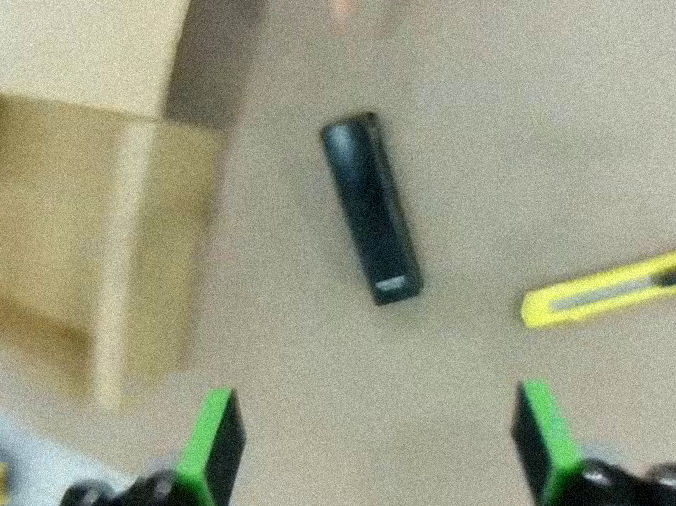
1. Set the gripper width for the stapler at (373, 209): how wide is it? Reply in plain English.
Close to 32 millimeters.
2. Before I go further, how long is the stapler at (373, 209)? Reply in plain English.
110 millimeters or so.
